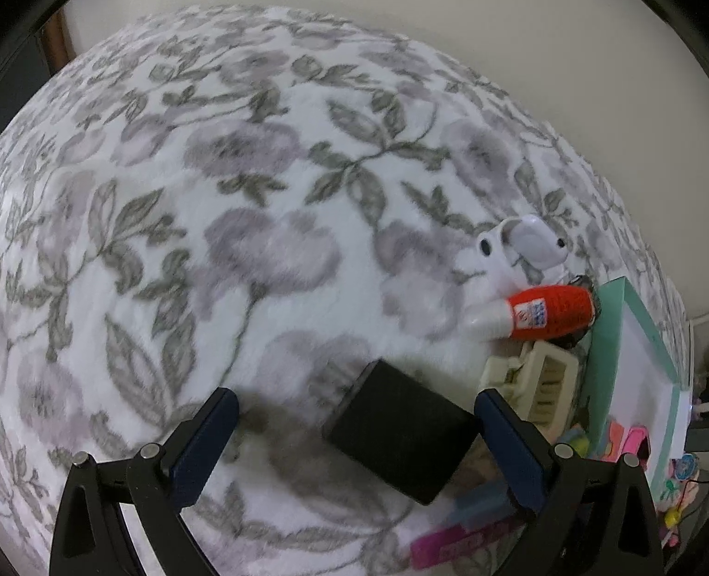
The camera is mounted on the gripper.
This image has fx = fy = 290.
Distance, the spot at pixel column 360, row 455 to the white earbud case seen at column 522, row 247? A rough figure will do.
Answer:
roughly 13cm
What's the camera-distance offset of the red glue tube seen at column 541, row 312 beyond the spot at pixel column 512, row 443? A rough figure will do.
Answer:
roughly 4cm
Where along the depth axis is the cream clip seen at column 536, row 376, counting from the camera? A rough figure will do.
Answer:
roughly 10cm
Find the depth of the spot at pixel column 524, row 340. A rough figure will do.
Answer:
roughly 11cm
Camera distance of the black box seen at column 402, row 437? A rough figure will do.
Answer:
roughly 9cm
Find the depth of the white earbud case seen at column 522, row 247. A rough figure will do.
Answer:
roughly 14cm
Please report the distance between the lens and the spot at pixel column 534, row 347. A rough figure will do.
Answer:
roughly 11cm
Find the distance between the spot at pixel column 561, row 280 and the camera. A rough figure will do.
Answer:
roughly 14cm
